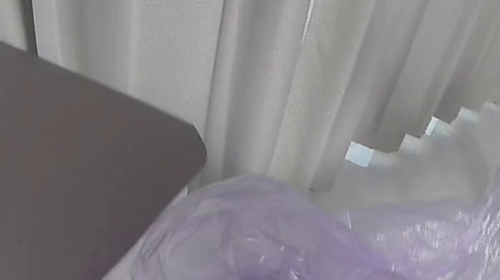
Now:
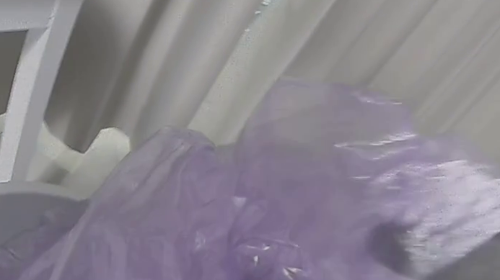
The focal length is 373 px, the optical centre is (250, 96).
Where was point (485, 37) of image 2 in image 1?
out of view
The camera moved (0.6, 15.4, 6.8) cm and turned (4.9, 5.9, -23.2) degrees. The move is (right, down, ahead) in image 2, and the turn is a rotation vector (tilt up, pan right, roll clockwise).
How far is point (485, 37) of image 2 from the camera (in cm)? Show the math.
Match in image 1: out of view, so can't triangulate
Estimated depth ≈ 84.4 cm
